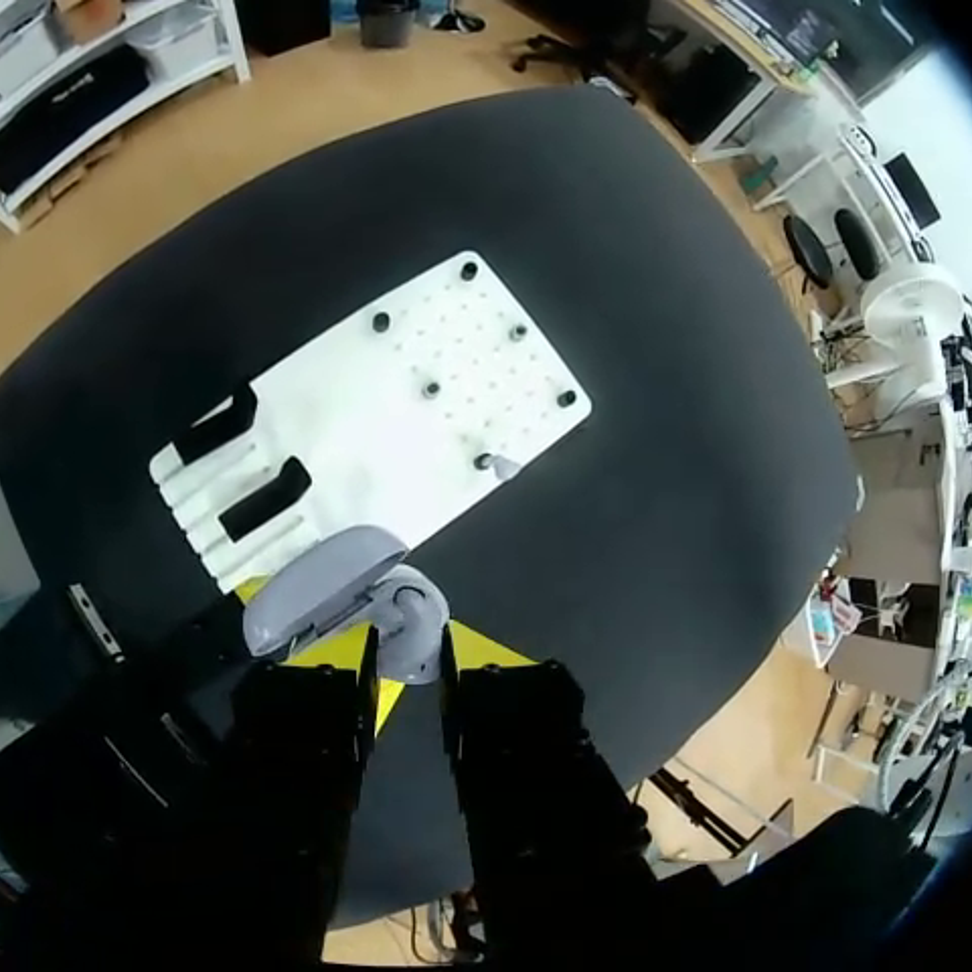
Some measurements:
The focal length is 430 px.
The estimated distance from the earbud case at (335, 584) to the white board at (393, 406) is 20.8 centimeters.
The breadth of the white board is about 16.0 centimeters.
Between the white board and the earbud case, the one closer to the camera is the earbud case.
